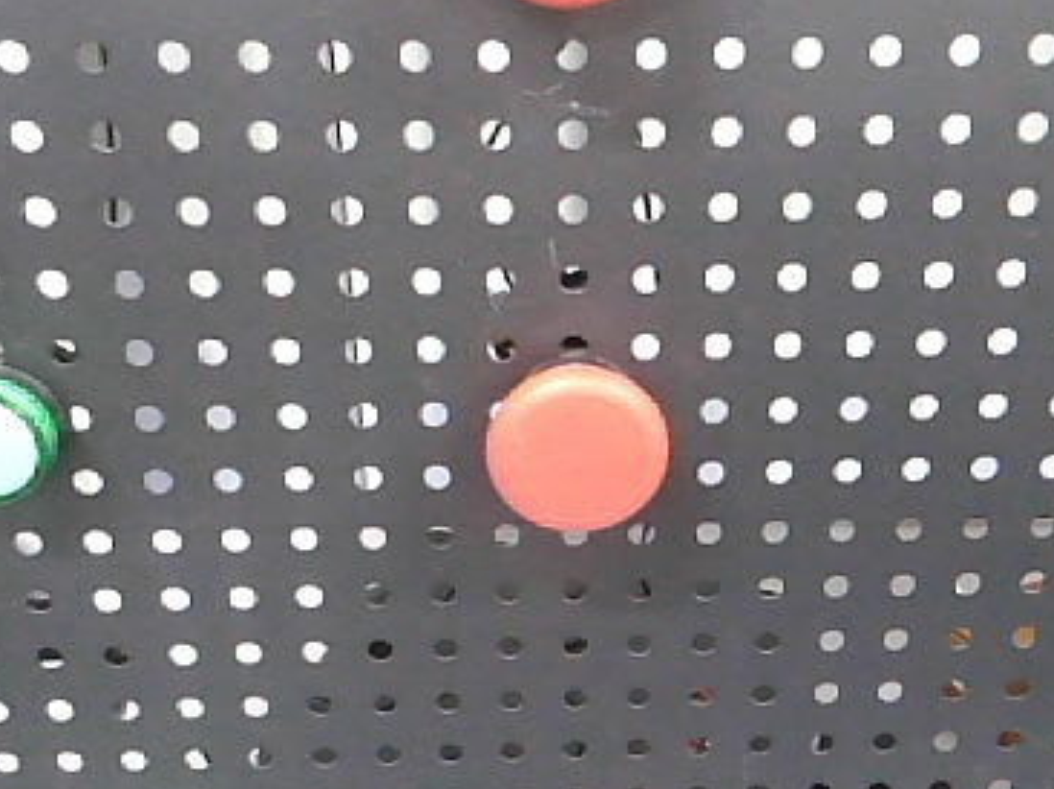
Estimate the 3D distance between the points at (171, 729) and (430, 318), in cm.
12.8
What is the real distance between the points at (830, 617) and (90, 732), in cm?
18.6
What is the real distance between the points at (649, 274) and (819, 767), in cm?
14.1
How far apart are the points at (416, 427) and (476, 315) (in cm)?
3.0
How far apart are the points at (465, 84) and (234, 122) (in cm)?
4.8
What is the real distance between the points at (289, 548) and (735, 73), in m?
0.147
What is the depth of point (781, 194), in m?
0.297
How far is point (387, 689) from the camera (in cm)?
34.9
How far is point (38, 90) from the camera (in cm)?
28.5
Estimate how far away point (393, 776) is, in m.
0.362
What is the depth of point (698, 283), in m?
0.306
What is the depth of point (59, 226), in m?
0.297
